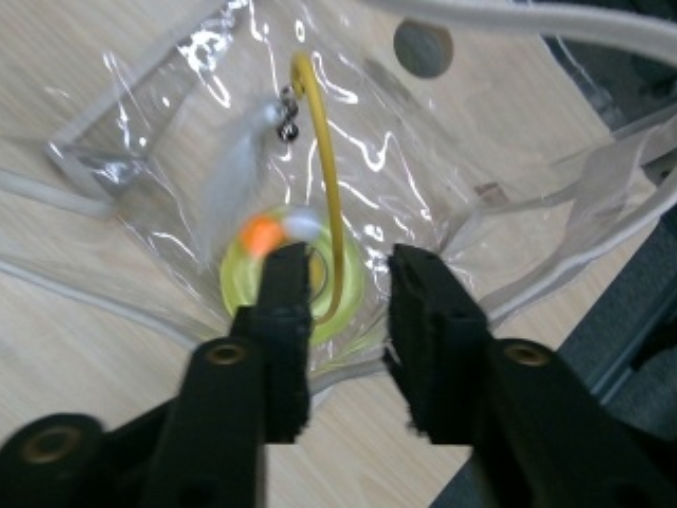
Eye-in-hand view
Q: Find the distance between the surface at [111, 153] and the surface at [134, 195]. Give it in m. No need to be exact.
A: about 0.03 m
Q: Find the distance between the surface at [242, 37] and the surface at [193, 265]. Give it in m. No need to be exact.
A: about 0.16 m
Q: Find the distance between the surface at [197, 151] and the surface at [553, 310]. Give it in m. No need to be exact.
A: about 0.30 m
